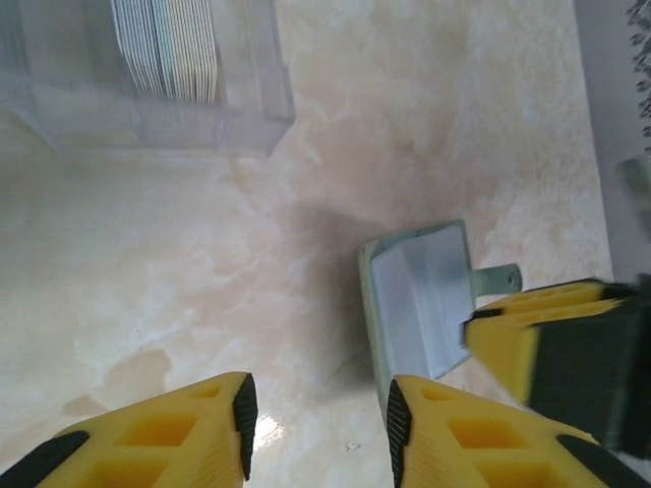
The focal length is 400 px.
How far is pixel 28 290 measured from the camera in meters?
0.138

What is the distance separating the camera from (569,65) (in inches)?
18.63

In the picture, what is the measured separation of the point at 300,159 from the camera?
0.215 metres

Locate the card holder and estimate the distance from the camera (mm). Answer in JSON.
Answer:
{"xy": [417, 301], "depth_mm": 251}

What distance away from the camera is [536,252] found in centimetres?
38.6

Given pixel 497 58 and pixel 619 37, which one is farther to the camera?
pixel 619 37

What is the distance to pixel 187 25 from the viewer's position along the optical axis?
0.349 feet

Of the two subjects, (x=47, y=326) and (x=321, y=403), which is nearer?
(x=47, y=326)

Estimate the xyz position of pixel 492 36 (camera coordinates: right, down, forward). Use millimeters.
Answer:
(157, -191, 358)

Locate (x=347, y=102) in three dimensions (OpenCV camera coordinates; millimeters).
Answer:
(17, -87, 240)

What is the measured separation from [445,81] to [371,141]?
104 mm

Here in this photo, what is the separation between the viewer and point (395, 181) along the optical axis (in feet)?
0.861

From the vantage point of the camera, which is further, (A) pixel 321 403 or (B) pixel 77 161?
(A) pixel 321 403

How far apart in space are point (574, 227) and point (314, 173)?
1.228 feet

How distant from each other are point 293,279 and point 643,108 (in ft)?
1.859

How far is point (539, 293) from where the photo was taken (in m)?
0.210

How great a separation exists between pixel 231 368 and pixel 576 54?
0.557 metres

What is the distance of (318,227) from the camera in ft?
0.724
